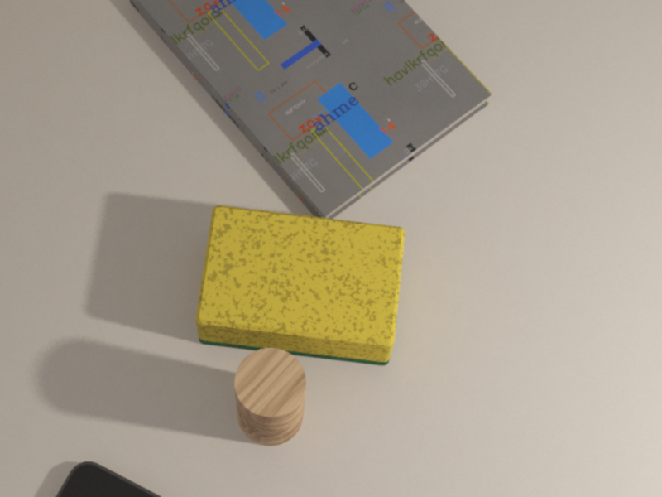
The depth of the cylinder at (x=270, y=396) is 71.3 cm.
The z-distance from the camera to the sponge at (x=300, y=285) is 76.1 cm.
The spot at pixel (x=289, y=240) lies at roughly 77.0 cm from the camera.
The spot at pixel (x=13, y=364) is at a depth of 77.9 cm.
From the lens, the spot at pixel (x=485, y=113) is about 84.8 cm away.
In camera coordinates, the spot at pixel (x=220, y=12) has a depth of 85.1 cm.
The distance from the sponge at (x=300, y=285) to the cylinder at (x=270, y=396) is 7.4 cm.
